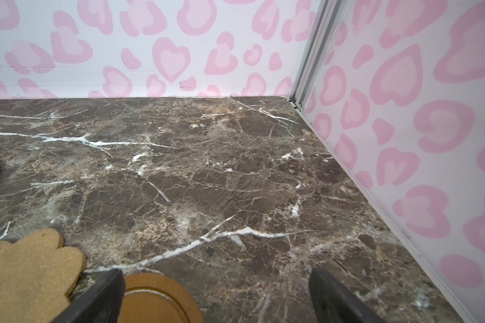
State the gripper-frame displacement from the fingertips to the wooden disc located at x=159, y=312. (Unit: cm) Round it. Say it as you would aloud.
Left: four centimetres, down: seven centimetres, forward: two centimetres.
